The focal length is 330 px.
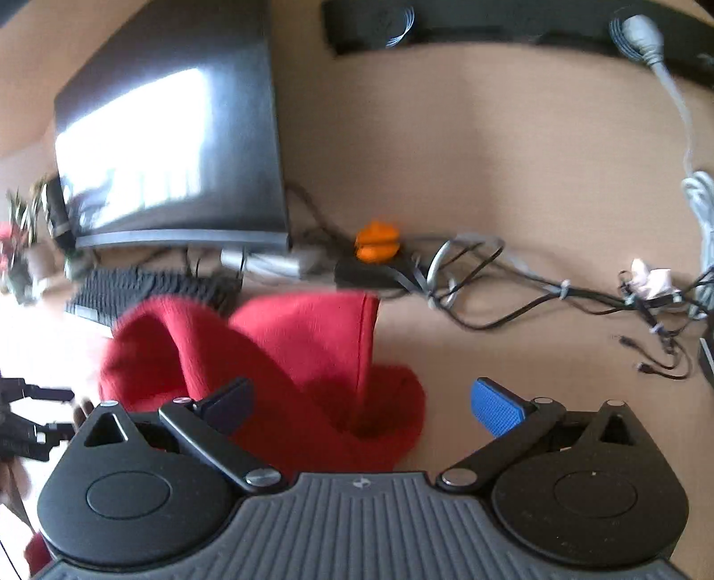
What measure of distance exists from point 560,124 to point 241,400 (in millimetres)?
360

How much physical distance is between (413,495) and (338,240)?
0.43 metres

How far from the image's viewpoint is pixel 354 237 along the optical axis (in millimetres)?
460

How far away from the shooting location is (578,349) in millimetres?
274

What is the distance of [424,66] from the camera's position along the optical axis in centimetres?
29.4

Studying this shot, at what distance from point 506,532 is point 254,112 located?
37.3 cm

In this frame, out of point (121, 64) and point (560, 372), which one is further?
point (121, 64)

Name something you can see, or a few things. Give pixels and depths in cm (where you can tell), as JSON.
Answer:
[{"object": "monitor", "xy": [169, 134], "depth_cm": 36.2}, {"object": "grey plug", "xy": [638, 33]}, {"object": "black power strip", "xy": [491, 22]}, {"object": "pale wood counter", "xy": [513, 370], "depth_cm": 27.3}]

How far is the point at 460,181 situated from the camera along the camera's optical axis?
353mm

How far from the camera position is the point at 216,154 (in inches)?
13.65

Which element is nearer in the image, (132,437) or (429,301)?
(132,437)

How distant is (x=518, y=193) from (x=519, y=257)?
0.245 ft

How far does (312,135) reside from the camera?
1.316 ft

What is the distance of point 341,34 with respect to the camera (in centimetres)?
29.7

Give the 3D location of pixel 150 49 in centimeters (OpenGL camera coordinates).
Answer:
(-29.5, 35.9, -30.9)

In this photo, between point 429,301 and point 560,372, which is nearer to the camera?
point 560,372

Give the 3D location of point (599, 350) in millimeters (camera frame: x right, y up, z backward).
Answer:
(233, -46, -266)

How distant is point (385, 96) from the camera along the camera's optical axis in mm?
333
